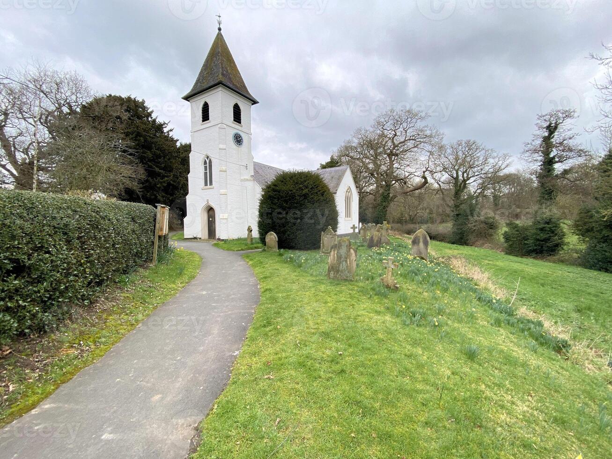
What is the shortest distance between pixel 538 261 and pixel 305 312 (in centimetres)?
1794

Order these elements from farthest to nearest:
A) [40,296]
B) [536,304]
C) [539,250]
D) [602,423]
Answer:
[539,250] → [536,304] → [40,296] → [602,423]

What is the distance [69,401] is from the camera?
8.93ft

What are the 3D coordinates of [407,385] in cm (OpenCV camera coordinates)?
(120, 185, 289)

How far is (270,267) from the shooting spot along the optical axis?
902 cm

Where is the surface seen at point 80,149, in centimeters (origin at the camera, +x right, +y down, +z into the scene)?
(-1148, -408, 1241)

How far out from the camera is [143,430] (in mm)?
2357

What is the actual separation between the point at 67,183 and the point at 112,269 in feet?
35.3

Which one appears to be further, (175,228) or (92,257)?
(175,228)

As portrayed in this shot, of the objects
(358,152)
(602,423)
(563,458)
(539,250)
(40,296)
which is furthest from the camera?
(358,152)

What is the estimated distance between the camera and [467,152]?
26766 millimetres

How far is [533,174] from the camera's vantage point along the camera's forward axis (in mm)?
21094

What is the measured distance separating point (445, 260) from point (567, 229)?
1170 cm

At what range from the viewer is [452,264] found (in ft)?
36.9

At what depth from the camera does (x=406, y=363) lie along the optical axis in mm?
3291

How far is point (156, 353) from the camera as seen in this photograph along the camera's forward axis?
369cm

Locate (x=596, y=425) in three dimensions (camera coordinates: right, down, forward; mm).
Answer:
(3122, 2099, 2619)

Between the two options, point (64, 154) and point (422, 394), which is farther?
point (64, 154)

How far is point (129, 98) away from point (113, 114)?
24.1 ft

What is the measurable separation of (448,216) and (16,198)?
35.7 meters

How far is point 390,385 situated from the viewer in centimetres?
288

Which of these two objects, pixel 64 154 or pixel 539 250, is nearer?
pixel 64 154

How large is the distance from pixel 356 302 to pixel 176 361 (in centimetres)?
354
